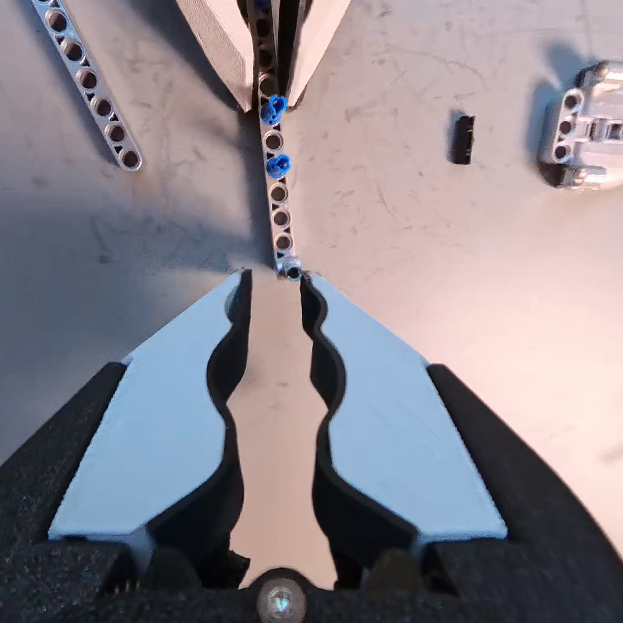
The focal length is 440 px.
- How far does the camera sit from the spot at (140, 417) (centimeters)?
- about 8.0 cm
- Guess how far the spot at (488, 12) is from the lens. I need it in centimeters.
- about 15.3 cm
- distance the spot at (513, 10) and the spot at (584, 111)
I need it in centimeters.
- about 4.2 cm
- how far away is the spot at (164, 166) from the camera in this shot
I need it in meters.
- about 0.144 m
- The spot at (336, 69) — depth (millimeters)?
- about 148 mm
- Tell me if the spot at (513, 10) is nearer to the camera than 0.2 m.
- yes
